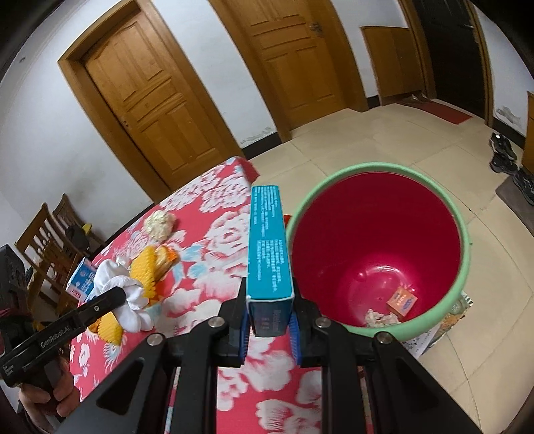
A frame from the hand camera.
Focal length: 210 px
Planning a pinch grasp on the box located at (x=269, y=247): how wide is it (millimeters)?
It's about 19 mm across.
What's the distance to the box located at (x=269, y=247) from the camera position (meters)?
That's 0.100 m.
